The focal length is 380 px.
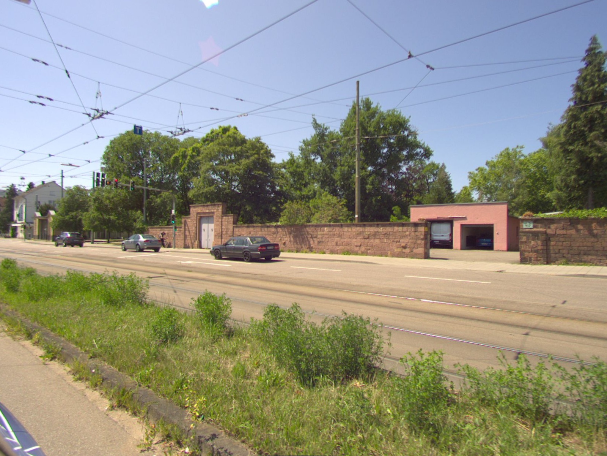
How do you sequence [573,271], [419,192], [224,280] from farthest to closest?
1. [419,192]
2. [573,271]
3. [224,280]

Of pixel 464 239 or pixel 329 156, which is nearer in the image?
pixel 464 239

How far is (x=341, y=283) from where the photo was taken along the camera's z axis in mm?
12200

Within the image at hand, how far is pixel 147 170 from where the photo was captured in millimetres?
47770

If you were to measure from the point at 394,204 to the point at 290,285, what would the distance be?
33755 millimetres

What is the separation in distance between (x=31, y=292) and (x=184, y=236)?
28110 mm

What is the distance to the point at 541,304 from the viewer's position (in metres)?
8.42

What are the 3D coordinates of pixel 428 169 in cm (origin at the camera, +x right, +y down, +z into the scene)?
(2337, -1060, 7090)

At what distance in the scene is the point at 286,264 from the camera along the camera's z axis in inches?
780

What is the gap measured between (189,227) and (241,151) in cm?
952

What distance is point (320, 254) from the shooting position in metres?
24.6

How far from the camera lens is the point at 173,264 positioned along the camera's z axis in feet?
69.4

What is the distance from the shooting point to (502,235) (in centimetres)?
3178

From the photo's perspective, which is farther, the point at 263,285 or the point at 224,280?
the point at 224,280

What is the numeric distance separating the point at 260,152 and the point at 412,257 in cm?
2357

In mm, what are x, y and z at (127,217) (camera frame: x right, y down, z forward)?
(-26807, -1577, 57536)

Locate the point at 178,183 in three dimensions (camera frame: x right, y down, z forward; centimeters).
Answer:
(-1665, -576, 5018)

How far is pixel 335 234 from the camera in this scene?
23.9 m

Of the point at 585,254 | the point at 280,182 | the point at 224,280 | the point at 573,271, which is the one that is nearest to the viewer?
the point at 224,280

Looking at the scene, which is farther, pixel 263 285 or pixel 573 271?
pixel 573 271

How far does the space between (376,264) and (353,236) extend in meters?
4.68

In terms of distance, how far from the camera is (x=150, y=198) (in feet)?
158

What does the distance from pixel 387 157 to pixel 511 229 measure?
48.9 ft
